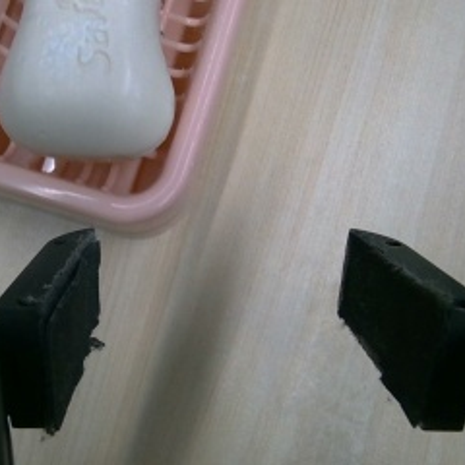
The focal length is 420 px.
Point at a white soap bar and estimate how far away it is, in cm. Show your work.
Location: (86, 99)
Opposite edges: (2, 78), (169, 78)
Apparent size = 169 - 2 = 167 px
True size: about 4.5 cm
Distance = focal length * true size / apparent size = 420 * 4.5 / 167 = 11.3 cm
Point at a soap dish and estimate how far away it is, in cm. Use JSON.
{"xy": [123, 194], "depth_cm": 13.3}
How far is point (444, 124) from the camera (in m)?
0.16
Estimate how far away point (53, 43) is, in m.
0.11
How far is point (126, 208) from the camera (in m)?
0.12
